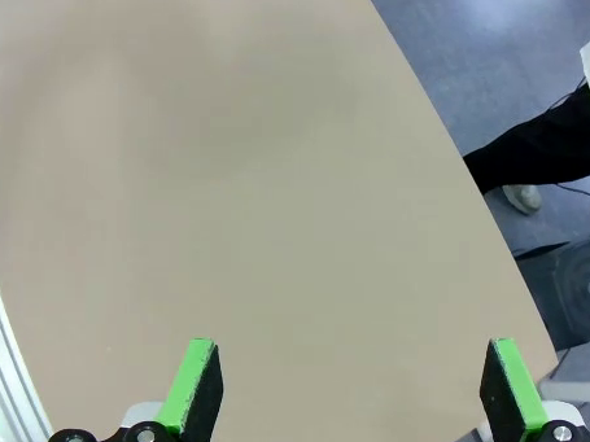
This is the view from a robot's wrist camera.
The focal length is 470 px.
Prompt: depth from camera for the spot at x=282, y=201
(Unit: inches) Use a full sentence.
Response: The z-distance from the camera to the spot at x=282, y=201 is 21.3 in.

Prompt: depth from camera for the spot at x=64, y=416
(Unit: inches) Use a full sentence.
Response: The z-distance from the camera to the spot at x=64, y=416 is 17.2 in.

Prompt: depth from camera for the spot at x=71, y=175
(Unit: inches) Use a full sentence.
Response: The z-distance from the camera to the spot at x=71, y=175 is 20.0 in.

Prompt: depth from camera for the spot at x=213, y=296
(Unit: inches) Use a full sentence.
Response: The z-distance from the camera to the spot at x=213, y=296 is 19.7 in.

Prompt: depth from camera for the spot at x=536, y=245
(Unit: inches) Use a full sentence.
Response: The z-distance from the camera to the spot at x=536, y=245 is 63.1 in.

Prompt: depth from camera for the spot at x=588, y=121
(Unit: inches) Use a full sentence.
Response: The z-distance from the camera to the spot at x=588, y=121 is 36.1 in.

